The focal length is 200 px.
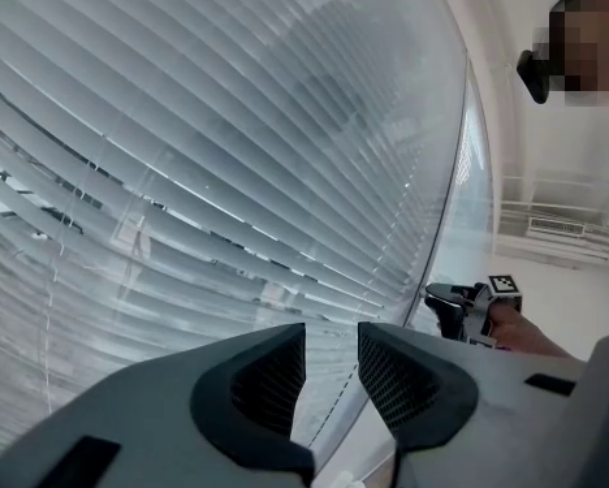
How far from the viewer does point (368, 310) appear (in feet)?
1.09

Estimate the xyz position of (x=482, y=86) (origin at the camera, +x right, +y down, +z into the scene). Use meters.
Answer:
(0.962, -0.874, 0.628)

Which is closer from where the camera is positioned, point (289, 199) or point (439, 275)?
point (289, 199)

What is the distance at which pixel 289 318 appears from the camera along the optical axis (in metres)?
0.24

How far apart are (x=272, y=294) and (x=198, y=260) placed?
0.09 metres

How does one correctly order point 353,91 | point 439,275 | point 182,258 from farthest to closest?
1. point 439,275
2. point 353,91
3. point 182,258

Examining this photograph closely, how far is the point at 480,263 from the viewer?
1204 millimetres

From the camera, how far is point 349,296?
294mm

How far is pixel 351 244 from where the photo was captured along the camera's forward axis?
27.2 cm

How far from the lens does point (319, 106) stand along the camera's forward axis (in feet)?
0.64

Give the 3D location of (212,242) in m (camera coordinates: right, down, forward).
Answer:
(-0.082, -0.001, 0.171)

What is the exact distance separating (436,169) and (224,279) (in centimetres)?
49.3

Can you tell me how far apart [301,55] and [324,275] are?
0.881 ft

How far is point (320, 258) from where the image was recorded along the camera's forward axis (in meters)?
0.25

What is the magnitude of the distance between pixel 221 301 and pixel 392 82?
0.41m

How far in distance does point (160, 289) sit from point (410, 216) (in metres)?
0.40

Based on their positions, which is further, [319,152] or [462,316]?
[462,316]

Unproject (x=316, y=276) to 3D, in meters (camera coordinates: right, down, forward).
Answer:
(0.015, 0.042, 0.248)

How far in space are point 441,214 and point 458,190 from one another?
19.1 cm

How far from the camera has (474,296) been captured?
0.956 feet

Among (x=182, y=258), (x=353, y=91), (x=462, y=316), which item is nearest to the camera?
(x=182, y=258)

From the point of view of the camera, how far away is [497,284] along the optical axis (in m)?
0.26

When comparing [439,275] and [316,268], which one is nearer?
[316,268]
